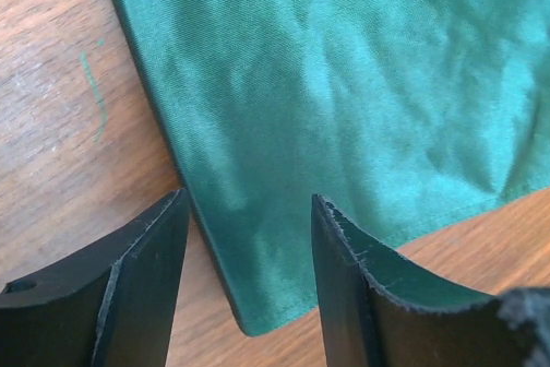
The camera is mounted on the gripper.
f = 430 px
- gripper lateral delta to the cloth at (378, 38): Right 0.056 metres
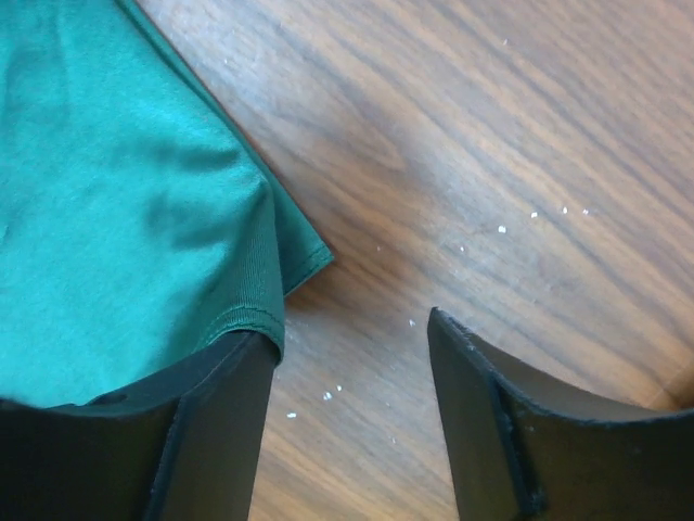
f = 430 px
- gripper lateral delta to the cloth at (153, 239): Left 0.083 metres
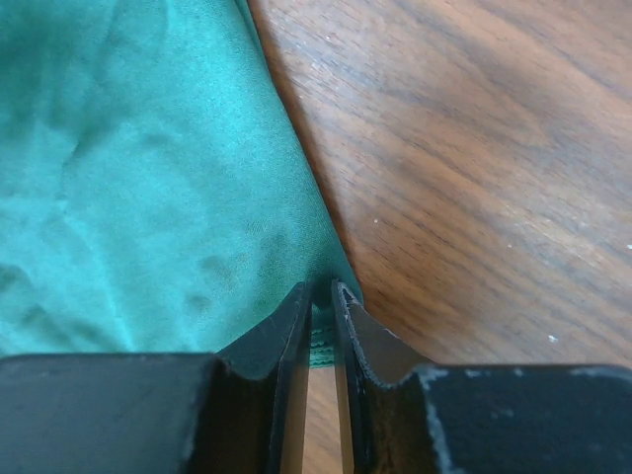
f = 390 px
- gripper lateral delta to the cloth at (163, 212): Left 0.066 metres
